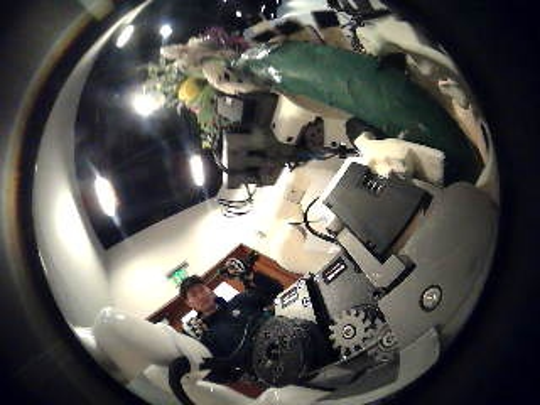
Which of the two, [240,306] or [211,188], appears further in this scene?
[211,188]

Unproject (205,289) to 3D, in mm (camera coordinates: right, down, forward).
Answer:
(-353, 522, 598)

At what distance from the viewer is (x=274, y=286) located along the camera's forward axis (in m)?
0.679

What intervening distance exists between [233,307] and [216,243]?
1311 millimetres

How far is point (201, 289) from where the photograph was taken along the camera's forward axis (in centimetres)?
58.7

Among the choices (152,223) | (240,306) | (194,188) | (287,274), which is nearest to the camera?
(240,306)

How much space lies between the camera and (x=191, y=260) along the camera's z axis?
1.443 meters

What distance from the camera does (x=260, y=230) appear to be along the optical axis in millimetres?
2081

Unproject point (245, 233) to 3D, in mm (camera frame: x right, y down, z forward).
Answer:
(-332, 558, 2027)

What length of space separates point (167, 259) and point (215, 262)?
688mm

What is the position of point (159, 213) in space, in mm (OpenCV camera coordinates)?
(-2033, 268, 1984)

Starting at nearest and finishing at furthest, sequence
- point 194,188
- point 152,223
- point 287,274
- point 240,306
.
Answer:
point 240,306 → point 287,274 → point 152,223 → point 194,188

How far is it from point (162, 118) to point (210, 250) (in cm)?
229.9

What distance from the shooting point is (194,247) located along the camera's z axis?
1656 millimetres

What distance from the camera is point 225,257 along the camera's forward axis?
4.988ft

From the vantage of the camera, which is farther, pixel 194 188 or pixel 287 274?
pixel 194 188

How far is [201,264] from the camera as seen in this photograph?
143.7 centimetres

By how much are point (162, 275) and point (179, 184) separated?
1.724 meters

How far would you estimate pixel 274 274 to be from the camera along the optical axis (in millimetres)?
1521

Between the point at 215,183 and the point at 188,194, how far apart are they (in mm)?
757

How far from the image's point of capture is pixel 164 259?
134.6 cm

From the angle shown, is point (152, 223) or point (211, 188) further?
point (211, 188)

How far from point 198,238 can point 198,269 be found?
564 mm
